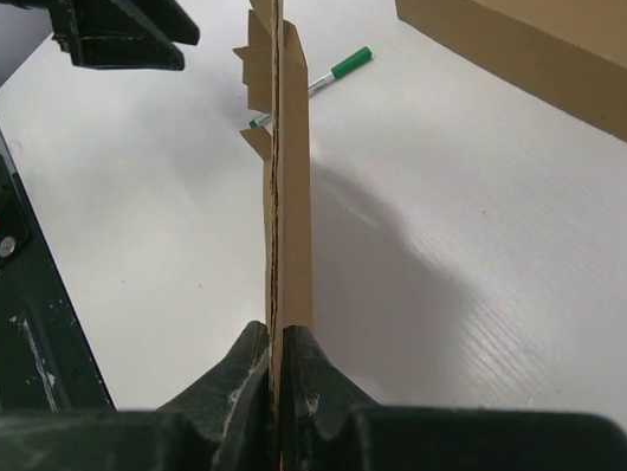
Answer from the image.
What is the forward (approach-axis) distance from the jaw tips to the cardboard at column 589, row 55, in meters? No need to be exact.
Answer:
0.24
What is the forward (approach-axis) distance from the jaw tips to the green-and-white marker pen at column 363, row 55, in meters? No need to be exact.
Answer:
0.38
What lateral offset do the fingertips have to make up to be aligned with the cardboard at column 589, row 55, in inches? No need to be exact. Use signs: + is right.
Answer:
8
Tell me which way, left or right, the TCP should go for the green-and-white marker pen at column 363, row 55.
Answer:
right
